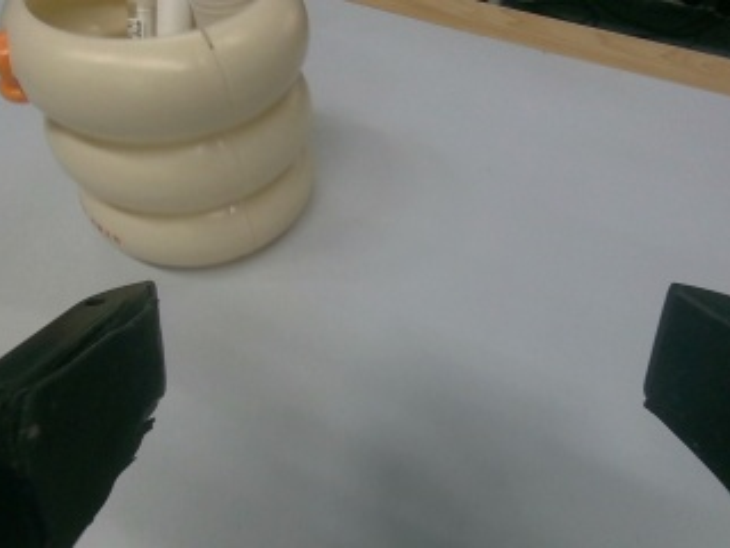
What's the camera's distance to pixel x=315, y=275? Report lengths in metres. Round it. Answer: 0.21
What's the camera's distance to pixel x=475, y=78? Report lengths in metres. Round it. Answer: 0.32
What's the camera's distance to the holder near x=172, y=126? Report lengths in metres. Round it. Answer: 0.15
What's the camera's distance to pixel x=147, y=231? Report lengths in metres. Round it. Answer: 0.19
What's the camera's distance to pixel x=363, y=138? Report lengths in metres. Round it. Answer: 0.27
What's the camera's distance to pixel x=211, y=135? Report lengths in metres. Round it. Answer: 0.16
